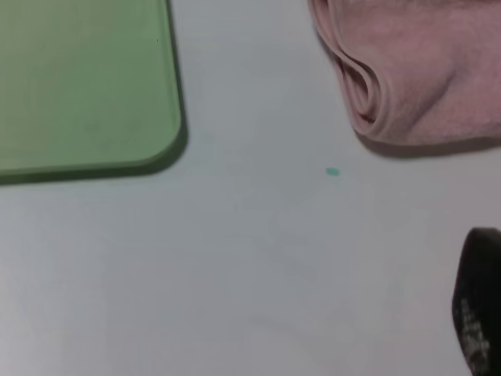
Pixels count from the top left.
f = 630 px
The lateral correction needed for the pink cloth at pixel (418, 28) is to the right.
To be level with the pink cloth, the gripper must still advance 36.1 cm.
